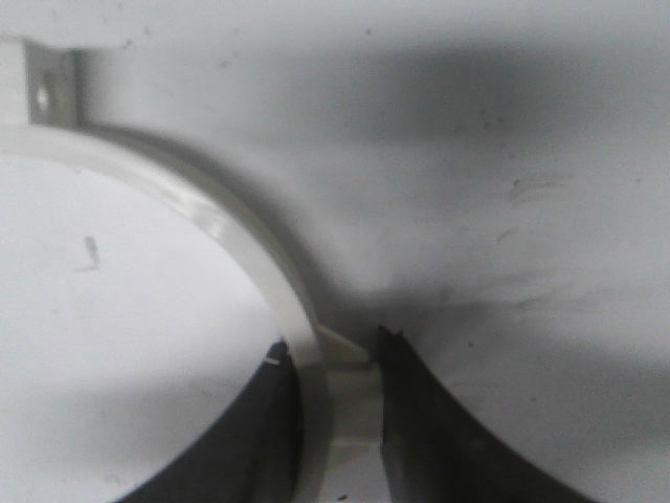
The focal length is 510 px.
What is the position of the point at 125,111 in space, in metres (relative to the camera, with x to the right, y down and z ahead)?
(-0.046, -0.028, 0.116)

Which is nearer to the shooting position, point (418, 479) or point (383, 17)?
point (418, 479)

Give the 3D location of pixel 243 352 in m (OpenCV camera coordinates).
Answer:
(-0.022, 0.028, 0.128)

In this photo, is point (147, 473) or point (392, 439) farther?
point (147, 473)

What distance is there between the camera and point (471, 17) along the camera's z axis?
0.118 meters

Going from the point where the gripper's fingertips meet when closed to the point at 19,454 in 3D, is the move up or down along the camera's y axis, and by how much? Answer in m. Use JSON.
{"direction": "down", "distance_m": 0.021}

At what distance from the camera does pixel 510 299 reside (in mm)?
130

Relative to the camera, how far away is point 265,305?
12.6 centimetres

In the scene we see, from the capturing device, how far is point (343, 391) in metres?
0.114

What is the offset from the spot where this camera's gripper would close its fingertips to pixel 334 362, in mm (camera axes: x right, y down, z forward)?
(-2, -4, 0)

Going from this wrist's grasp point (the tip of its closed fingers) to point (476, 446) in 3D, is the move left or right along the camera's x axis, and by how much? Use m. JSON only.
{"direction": "right", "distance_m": 0.017}

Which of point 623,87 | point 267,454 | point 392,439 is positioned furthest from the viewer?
point 623,87

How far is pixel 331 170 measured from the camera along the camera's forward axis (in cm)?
12.1

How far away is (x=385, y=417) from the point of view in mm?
106

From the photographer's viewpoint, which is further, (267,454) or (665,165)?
(665,165)

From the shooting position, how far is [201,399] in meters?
0.130

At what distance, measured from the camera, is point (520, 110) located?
123mm

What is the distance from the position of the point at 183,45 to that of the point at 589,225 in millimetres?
105

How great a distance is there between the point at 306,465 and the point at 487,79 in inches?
3.79

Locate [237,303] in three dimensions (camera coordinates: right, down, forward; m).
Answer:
(-0.023, 0.016, 0.126)

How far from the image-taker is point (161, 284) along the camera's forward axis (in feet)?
0.406

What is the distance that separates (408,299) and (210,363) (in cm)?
5.2

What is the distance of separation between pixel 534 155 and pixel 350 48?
0.051 metres

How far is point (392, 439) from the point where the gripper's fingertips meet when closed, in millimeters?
20

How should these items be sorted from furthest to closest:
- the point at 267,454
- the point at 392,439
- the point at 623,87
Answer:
the point at 623,87 → the point at 392,439 → the point at 267,454

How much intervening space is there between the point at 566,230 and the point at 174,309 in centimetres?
9.8

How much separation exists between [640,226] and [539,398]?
50 millimetres
